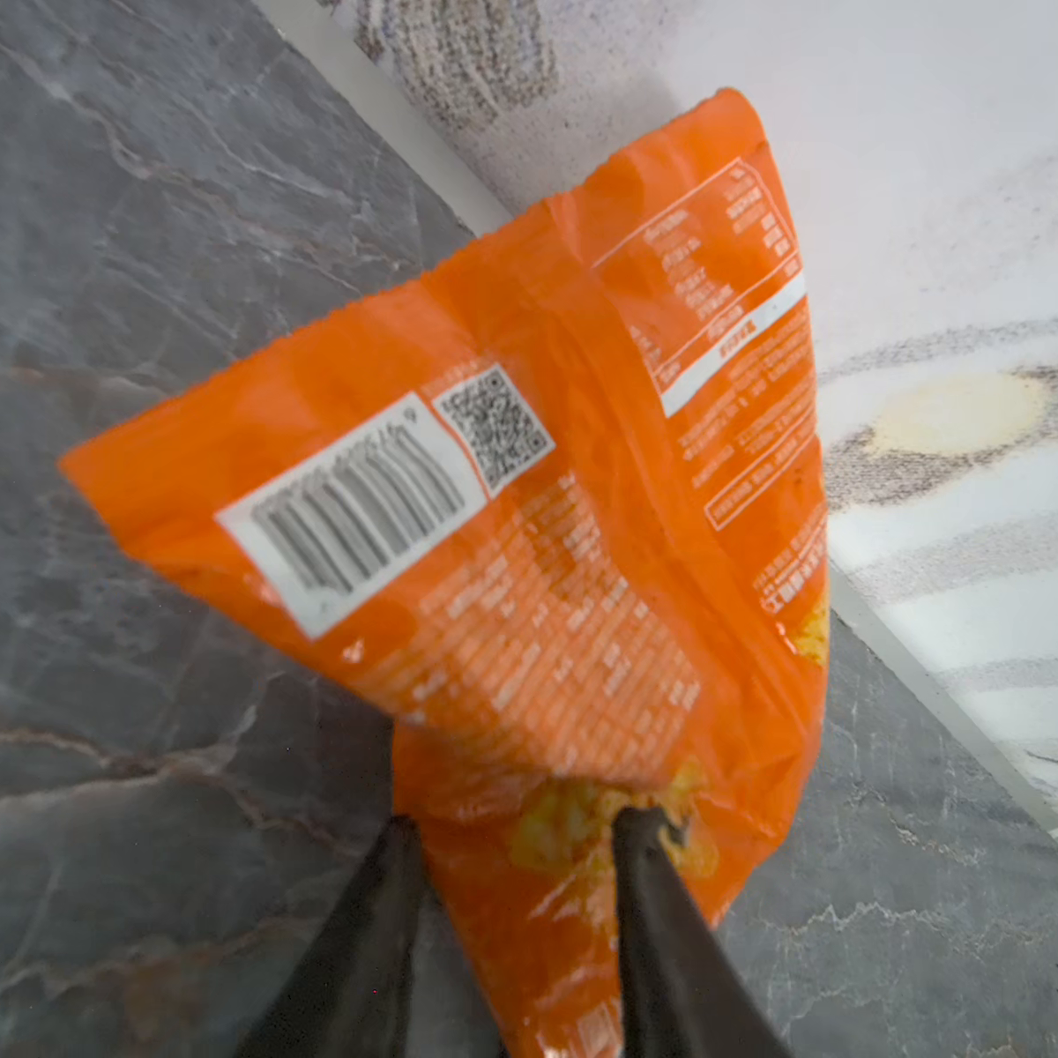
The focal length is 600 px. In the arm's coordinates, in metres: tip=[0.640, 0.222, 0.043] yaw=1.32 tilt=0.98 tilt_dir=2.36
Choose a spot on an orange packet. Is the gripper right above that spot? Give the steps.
Orange packet: pixel (494, 494)
Going straight down, the gripper lands at: (509, 853)
Gap right in the picture ~ -0.020 m
Gap up in the picture ~ 0.046 m
Picture right, in the arm's axes = (cos(yaw), sin(yaw)) = (cos(1.32), sin(1.32)) = (0.248, 0.969)
Picture up, in the arm's axes = (-sin(yaw), cos(yaw)) = (-0.969, 0.248)
Move = gap right * picture right + gap up * picture up = -0.020 * (0.248, 0.969) + 0.046 * (-0.969, 0.248) = (-0.050, -0.008) m
Target = tip + move = (0.640, 0.222) + (-0.050, -0.008) = (0.590, 0.214) m
Distance to move = sqrt((-0.050)**2 + (-0.008)**2) = 0.051 m
Lined up (within 0.02 m)? 0.051 >= 0.02, so no
